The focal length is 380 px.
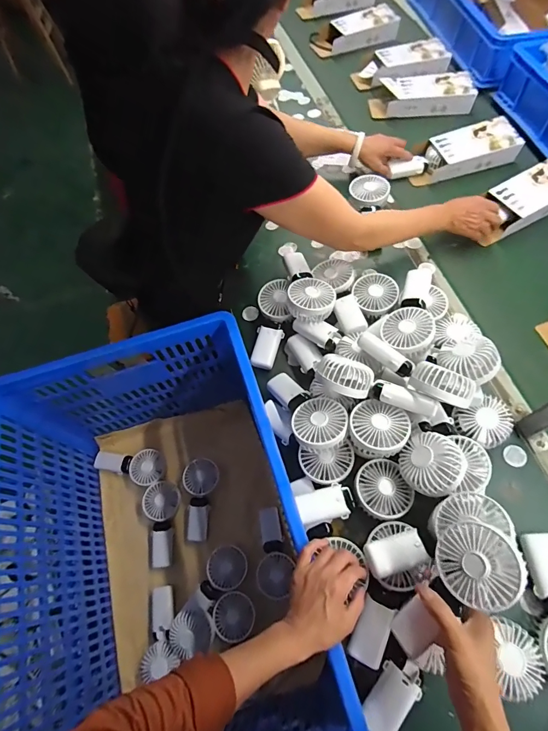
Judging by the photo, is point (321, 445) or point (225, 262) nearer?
point (321, 445)

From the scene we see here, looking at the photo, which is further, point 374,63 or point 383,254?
point 374,63

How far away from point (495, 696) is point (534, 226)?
0.826m

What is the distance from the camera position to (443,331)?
67.0 cm

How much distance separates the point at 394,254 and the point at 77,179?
5.750ft

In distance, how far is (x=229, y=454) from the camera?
96.9cm

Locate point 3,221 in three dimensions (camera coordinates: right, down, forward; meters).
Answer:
(-1.202, -0.640, 1.693)

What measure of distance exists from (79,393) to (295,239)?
0.563 m

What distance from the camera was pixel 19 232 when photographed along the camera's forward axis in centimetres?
175.1

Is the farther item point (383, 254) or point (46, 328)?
point (46, 328)

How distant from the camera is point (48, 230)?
182.4 cm

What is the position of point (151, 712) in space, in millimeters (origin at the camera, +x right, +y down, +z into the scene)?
(-116, 327, 360)

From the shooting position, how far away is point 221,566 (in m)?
0.812

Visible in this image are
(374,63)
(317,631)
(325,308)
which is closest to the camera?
(317,631)

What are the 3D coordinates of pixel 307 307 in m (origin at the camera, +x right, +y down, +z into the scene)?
(0.060, -0.104, 0.684)

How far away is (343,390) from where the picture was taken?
57.0cm

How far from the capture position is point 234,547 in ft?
2.731

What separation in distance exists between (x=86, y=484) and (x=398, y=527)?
0.691 meters

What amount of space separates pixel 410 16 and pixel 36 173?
1684 mm

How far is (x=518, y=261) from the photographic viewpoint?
0.779 metres

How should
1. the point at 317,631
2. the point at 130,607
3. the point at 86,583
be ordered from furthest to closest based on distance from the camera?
the point at 130,607, the point at 86,583, the point at 317,631

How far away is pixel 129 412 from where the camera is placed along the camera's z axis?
34.43 inches

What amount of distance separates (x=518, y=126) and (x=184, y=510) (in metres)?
1.197
